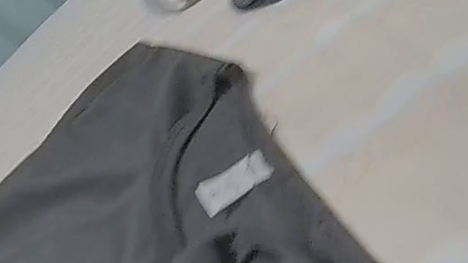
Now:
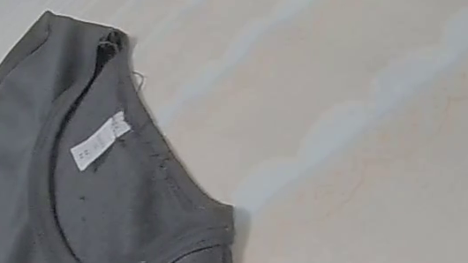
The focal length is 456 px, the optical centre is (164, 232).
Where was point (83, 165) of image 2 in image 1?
[214, 208]
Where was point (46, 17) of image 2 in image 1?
[143, 45]
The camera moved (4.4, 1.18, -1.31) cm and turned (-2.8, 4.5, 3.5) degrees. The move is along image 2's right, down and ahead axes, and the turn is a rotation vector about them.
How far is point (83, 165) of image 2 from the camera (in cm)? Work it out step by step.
In image 1: (214, 208)
Lens distortion: small
Without the rotation = (214, 208) rotated by (2.8, -4.5, -3.5) degrees = (176, 184)
Parallax in x = 176 − 83 = 93 px
Pixels from centre = 176 − 164 = 12 px
Depth = (focal length × move right − pixels from centre × move ahead) ÷ parallax = (456 × 4.4 − 12 × (-1.31)) ÷ 93 = (2006.4 − (-15.72)) ÷ 93 = 2022.12 ÷ 93 = 21.7 cm
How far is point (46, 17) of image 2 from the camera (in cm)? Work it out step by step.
In image 1: (143, 45)
Lens distortion: too large to triangulate
Depth by eye ≈ 36.8 cm
